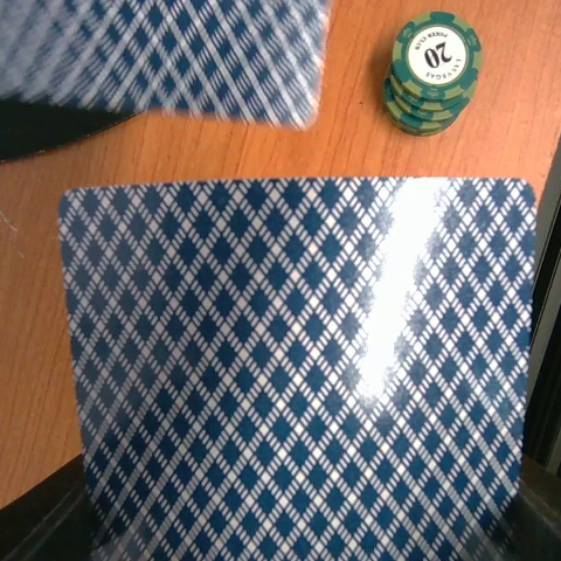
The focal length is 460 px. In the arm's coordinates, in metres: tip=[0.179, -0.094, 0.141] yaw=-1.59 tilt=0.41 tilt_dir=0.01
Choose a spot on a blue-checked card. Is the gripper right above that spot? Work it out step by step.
Blue-checked card: at (300, 350)
Where the gripper would land: (304, 447)
Gap right in the picture ≈ 0.000 m
Gap up in the picture ≈ 0.027 m
Picture right, in the arm's axes = (cos(yaw), sin(yaw)) = (cos(-1.59), sin(-1.59)) = (-0.019, -1.000)
Picture up, in the arm's axes = (-sin(yaw), cos(yaw)) = (1.000, -0.019)
Move = gap right × picture right + gap up × picture up = 0.000 × (-0.019, -1.000) + 0.027 × (1.000, -0.019) = (0.027, -0.001) m
New position = tip + move = (0.179, -0.094) + (0.027, -0.001) = (0.206, -0.095) m
Length of the move = √(0.027² + (-0.001)²) = 0.027 m
Lined up (within 0.02 m)? 0.027 ≥ 0.02, so no
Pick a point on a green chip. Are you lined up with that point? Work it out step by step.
Green chip: at (436, 63)
Where the gripper would land: (304, 447)
Gap right in the picture ≈ 0.058 m
Gap up in the picture ≈ 0.129 m
Picture right, in the arm's axes = (cos(yaw), sin(yaw)) = (cos(-1.59), sin(-1.59)) = (-0.019, -1.000)
Picture up, in the arm's axes = (-sin(yaw), cos(yaw)) = (1.000, -0.019)
Move = gap right × picture right + gap up × picture up = 0.058 × (-0.019, -1.000) + 0.129 × (1.000, -0.019) = (0.128, -0.060) m
New position = tip + move = (0.179, -0.094) + (0.128, -0.060) = (0.307, -0.154) m
Length of the move = √(0.128² + (-0.060)²) = 0.141 m
Lined up (within 0.02 m)? 0.141 ≥ 0.02, so no
